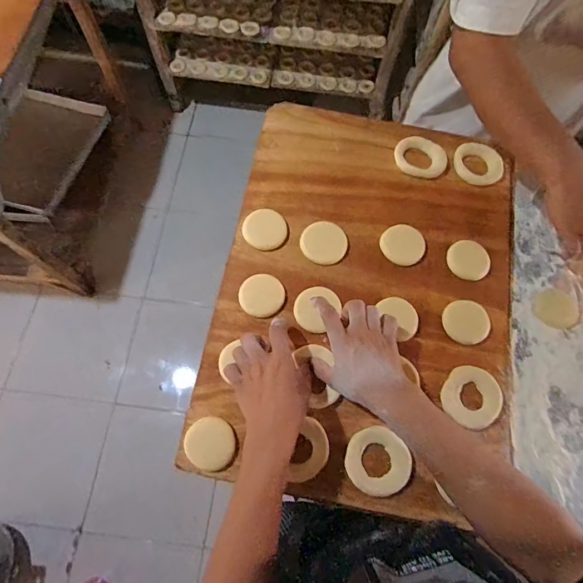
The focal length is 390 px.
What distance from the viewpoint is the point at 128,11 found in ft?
4.919

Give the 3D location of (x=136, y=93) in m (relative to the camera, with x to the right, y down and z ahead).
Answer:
(-0.651, -0.832, 1.659)

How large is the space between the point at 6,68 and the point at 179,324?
0.964m

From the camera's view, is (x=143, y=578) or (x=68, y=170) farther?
(x=68, y=170)

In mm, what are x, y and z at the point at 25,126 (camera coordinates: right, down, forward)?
(-933, -581, 1386)

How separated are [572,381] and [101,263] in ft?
5.006

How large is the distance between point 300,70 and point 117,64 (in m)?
0.732

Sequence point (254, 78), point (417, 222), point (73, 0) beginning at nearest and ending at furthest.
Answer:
point (417, 222)
point (73, 0)
point (254, 78)

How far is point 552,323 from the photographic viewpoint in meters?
0.612

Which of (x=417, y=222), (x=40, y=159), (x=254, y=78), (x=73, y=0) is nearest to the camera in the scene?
(x=417, y=222)

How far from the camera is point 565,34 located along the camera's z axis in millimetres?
656

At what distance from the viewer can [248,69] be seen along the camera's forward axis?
166.5 cm

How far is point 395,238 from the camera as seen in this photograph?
610 millimetres

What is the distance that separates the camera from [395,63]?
5.118 ft

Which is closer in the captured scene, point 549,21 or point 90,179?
point 549,21

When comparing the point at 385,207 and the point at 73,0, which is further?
the point at 73,0

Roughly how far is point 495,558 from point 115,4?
1914 millimetres

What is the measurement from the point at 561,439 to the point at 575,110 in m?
0.586

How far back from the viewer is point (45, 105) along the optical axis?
4.625 ft

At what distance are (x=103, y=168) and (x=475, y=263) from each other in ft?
4.913

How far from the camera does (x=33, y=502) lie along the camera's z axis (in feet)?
4.348

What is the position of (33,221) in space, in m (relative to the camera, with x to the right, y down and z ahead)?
(-0.872, -0.238, 1.335)

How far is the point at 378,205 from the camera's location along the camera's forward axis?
0.649 m
